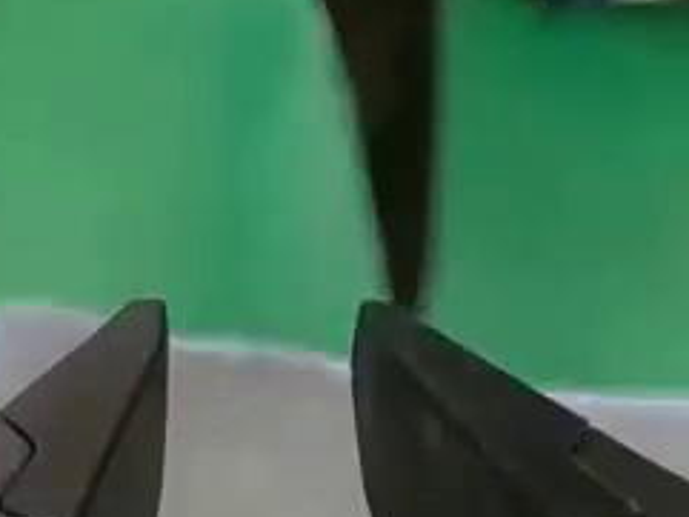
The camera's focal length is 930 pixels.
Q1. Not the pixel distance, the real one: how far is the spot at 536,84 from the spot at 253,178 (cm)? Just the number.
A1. 13.1

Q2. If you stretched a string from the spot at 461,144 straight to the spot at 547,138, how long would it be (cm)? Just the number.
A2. 3.5

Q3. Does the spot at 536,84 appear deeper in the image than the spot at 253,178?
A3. yes

